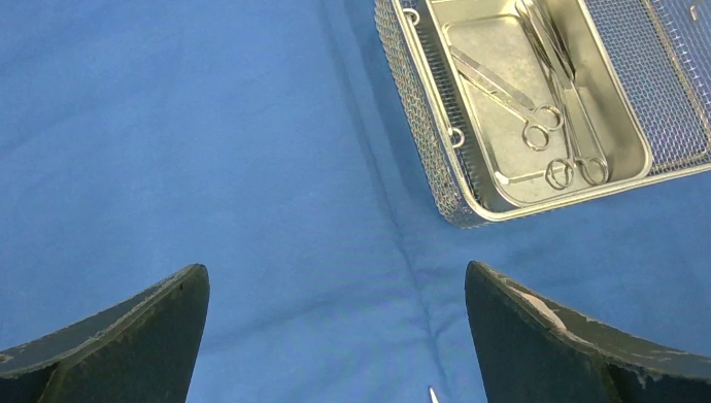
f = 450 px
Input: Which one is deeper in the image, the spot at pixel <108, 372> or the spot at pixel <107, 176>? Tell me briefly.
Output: Looks like the spot at pixel <107, 176>.
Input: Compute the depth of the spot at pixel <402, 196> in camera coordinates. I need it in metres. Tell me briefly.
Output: Estimated at 0.393 m.
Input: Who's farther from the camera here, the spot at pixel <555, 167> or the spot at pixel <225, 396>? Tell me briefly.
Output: That's the spot at pixel <555, 167>.
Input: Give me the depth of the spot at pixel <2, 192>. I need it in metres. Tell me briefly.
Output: Maybe 0.331 m.
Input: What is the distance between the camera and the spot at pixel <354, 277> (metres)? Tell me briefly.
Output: It's roughly 0.364 m from the lens.
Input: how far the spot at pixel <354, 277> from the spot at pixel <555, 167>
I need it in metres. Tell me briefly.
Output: ~0.220 m
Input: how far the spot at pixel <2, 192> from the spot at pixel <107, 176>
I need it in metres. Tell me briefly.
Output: 0.077 m
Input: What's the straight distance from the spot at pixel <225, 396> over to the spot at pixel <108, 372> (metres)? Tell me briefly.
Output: About 0.268 m, straight-line.
